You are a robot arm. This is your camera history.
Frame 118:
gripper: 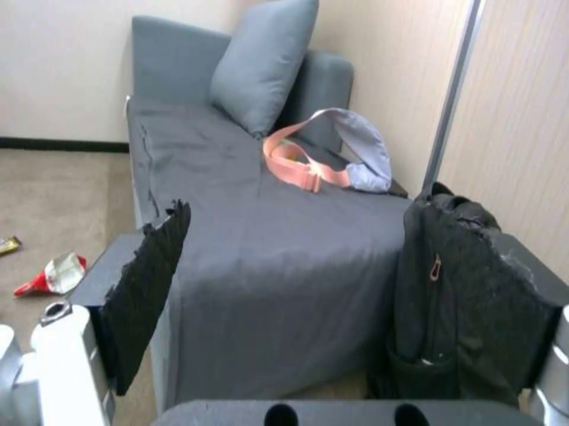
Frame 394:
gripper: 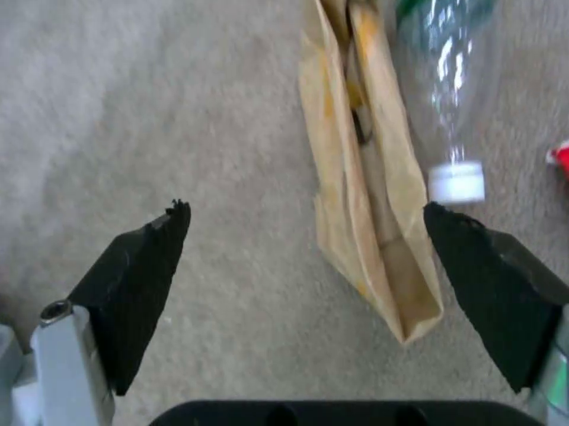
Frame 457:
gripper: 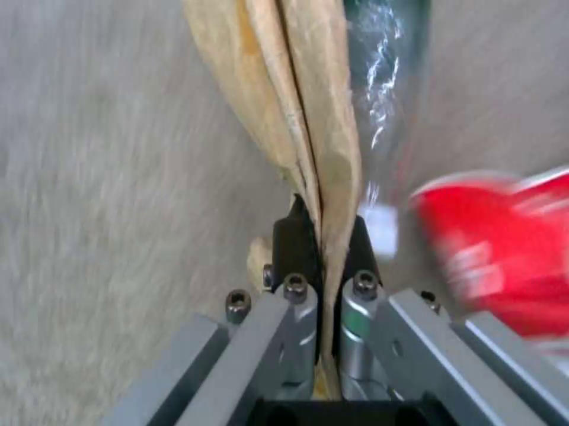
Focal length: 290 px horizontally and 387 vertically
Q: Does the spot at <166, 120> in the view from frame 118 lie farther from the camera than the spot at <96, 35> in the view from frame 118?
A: No
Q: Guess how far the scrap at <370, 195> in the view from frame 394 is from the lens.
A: 0.21m
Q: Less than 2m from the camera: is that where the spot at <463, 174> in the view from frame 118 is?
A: Yes
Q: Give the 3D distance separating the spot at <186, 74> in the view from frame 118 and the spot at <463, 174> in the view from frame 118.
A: 1.41m
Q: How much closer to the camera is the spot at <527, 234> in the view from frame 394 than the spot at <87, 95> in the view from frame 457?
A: 0.04m
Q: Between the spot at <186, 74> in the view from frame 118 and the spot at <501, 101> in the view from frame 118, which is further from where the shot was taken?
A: The spot at <186, 74> in the view from frame 118
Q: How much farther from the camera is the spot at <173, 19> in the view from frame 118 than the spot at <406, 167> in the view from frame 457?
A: 1.44m
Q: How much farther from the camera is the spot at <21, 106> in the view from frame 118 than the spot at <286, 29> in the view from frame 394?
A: 1.19m
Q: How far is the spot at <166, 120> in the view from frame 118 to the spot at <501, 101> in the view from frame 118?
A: 1.06m
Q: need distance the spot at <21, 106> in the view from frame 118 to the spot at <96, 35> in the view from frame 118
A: 0.46m
